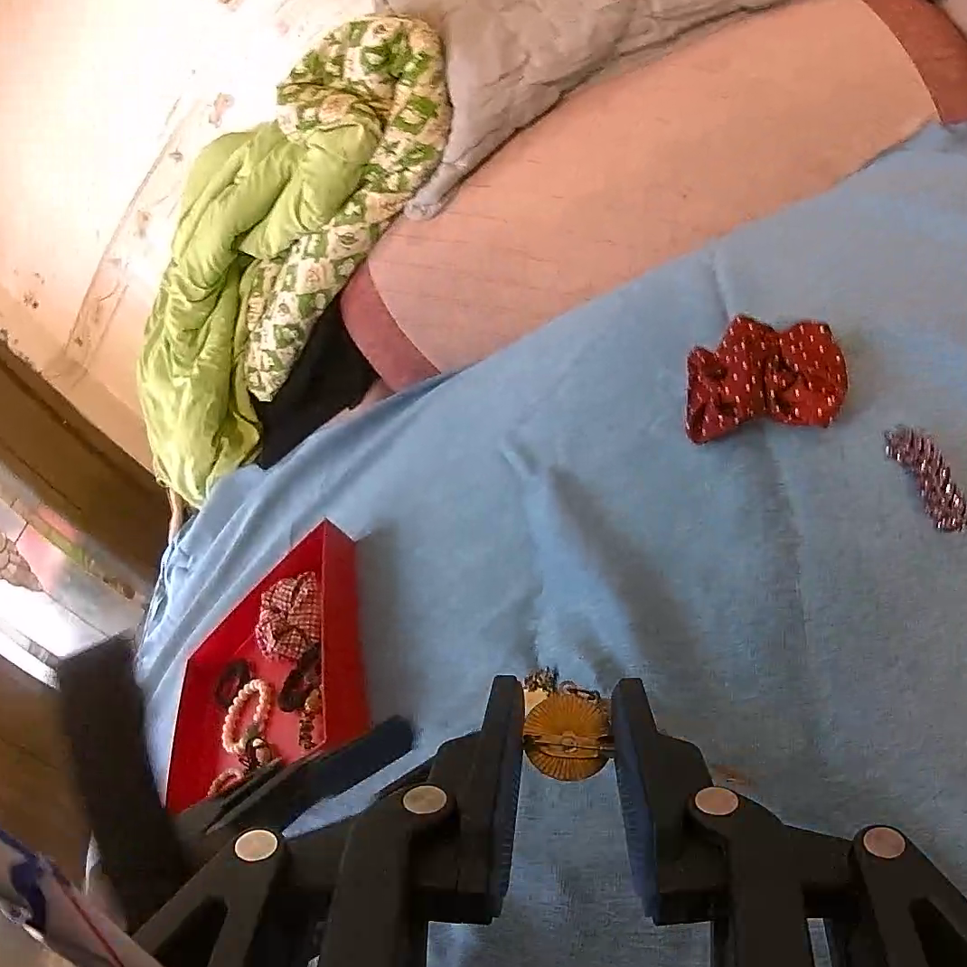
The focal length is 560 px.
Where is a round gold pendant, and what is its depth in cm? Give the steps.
Location: (567, 745)
Edges: (567, 680), (567, 782)
Apparent size = 782 - 680 = 102 px
Actual size ~ 2.3 cm
Distance = focal length * actual size / apparent size = 560 * 2.3 / 102 = 12.6 cm
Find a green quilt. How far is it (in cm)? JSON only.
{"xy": [238, 288], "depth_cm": 64.5}
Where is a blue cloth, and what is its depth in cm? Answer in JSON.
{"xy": [934, 695], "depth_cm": 15.2}
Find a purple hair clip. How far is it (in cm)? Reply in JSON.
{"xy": [929, 478], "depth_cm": 19.0}
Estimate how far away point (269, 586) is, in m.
0.463
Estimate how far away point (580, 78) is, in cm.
39.3
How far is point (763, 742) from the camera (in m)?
0.182
